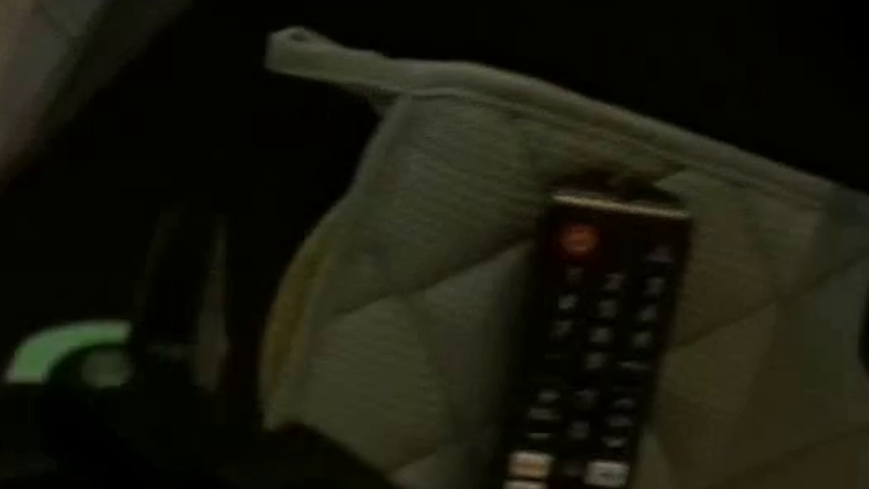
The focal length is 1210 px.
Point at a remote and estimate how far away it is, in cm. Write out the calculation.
Pixel: (614, 231)
Opposite edges: (518, 340), (657, 369)
Span in the image = sqrt((657 - 518)^2 + (369 - 340)^2) = 142 px
True span: about 4.2 cm
Depth = focal length * true span / span in the image = 1210 * 4.2 / 142 = 35.8 cm
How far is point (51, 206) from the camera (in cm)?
37.0
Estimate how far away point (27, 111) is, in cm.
110.3
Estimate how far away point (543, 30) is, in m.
0.35
